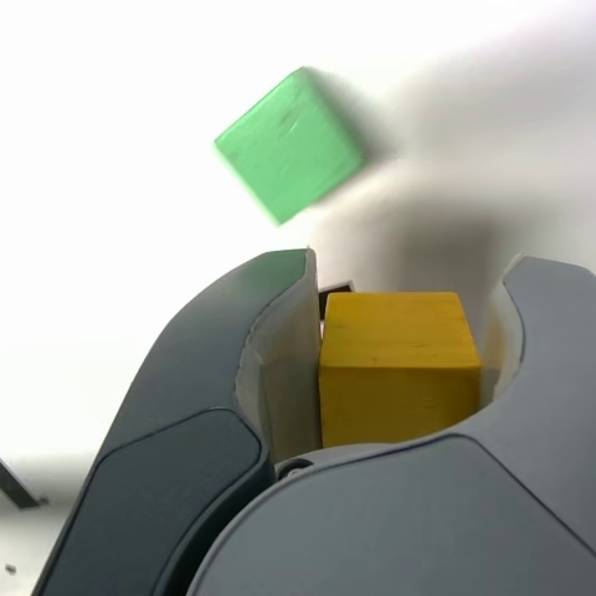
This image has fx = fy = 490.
Does a 60 mm opening suffice to grasp the green cube across its width? -> yes
Find the distance between the green cube and the camera. Reply in plain English. -> About 171 mm from the camera.
